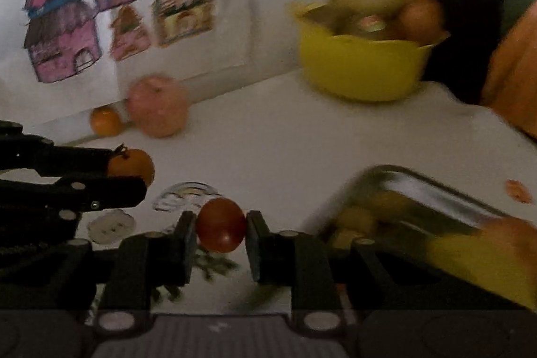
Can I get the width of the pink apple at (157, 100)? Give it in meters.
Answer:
~0.066 meters
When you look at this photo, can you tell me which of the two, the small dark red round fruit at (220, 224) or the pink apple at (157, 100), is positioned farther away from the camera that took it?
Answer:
the pink apple
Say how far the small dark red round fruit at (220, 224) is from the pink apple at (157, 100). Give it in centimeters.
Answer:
~23.2 centimeters
